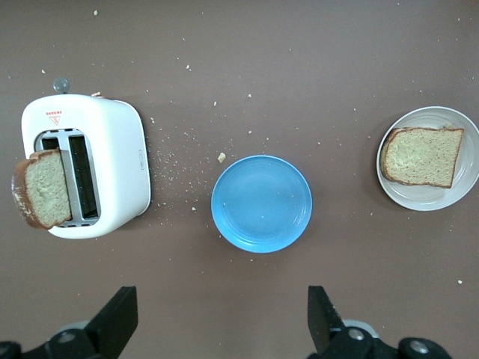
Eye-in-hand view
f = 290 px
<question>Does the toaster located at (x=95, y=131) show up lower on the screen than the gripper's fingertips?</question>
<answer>No.</answer>
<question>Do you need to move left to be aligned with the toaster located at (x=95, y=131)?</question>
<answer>yes</answer>
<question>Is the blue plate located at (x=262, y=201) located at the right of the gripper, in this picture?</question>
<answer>yes</answer>
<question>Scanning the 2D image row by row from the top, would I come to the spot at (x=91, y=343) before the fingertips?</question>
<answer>No.</answer>
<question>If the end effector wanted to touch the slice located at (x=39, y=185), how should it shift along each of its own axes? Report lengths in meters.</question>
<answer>In the gripper's own frame, the offset from the fingertips to the slice located at (x=39, y=185) is 0.266 meters left, 0.039 meters up and 0.230 meters forward.</answer>
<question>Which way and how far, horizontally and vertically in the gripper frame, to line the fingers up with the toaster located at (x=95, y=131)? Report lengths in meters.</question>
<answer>In the gripper's own frame, pointing the fingers straight at the toaster located at (x=95, y=131) calls for a shift of 0.206 meters left and 0.115 meters up.</answer>
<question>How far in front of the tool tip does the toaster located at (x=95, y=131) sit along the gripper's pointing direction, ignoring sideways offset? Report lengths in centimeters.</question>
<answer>Depth-wise, along the approach, the toaster located at (x=95, y=131) lies in front of the fingers by 27.0 centimeters.</answer>
